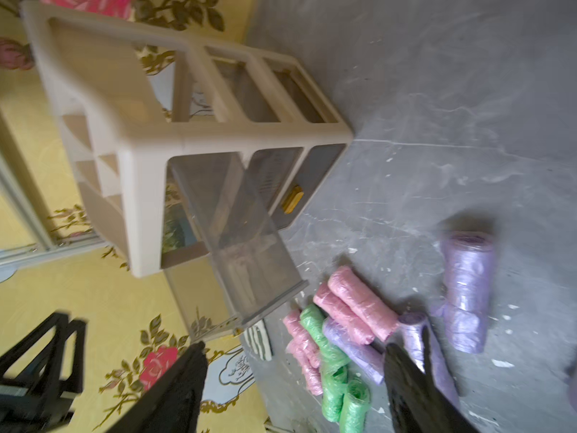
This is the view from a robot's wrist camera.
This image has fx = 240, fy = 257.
- If a printer prints this photo starting from its top edge, which of the lilac roll at pixel <412, 320> or the purple roll at pixel <467, 247> gets printed first?
= the purple roll
- If the lilac roll at pixel <412, 320> were removed, would the number of items to the left of the gripper, from the camera's view, go down?
= no
